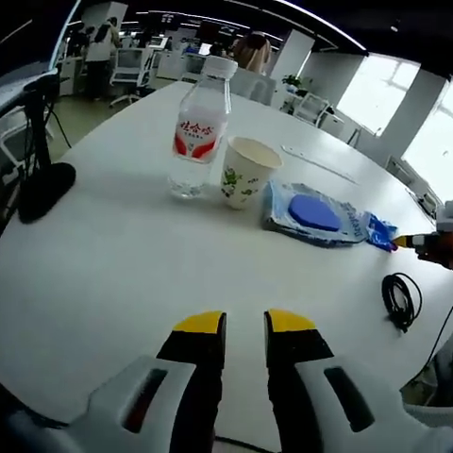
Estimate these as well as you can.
Suppose a robot must pull the blue disc, not push it, so it lines up with the image centre. Which side of the blue disc should the gripper hold, right or left? Answer: Left
If the wrist turned the camera toward the blue disc, would it be turning left or right? Answer: Right
